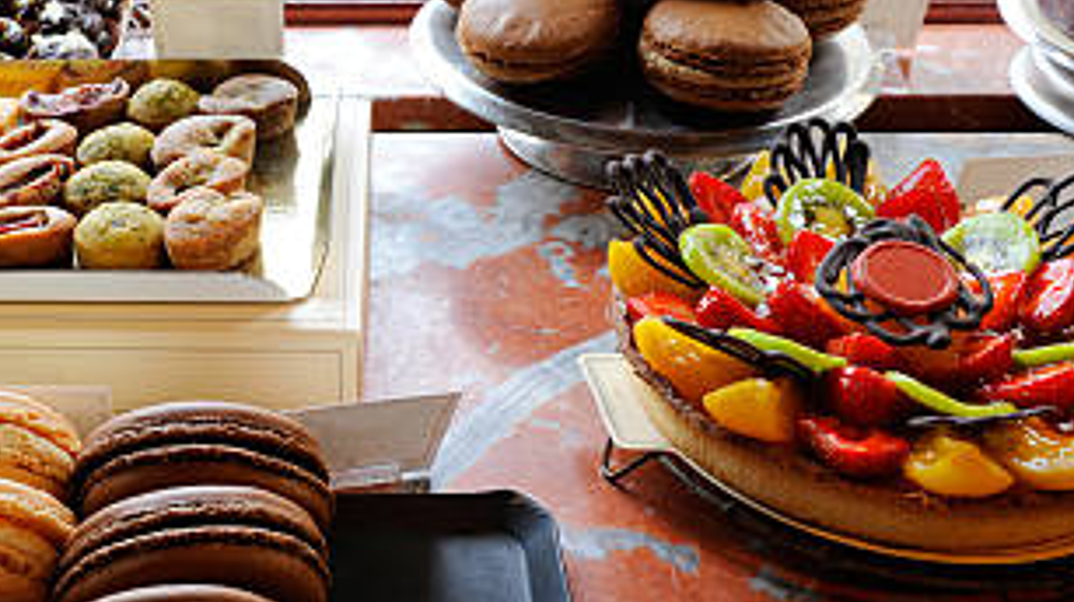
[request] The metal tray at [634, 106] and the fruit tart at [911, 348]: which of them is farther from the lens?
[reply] The metal tray is further away.
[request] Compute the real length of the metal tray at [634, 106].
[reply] 191 mm, roughly.
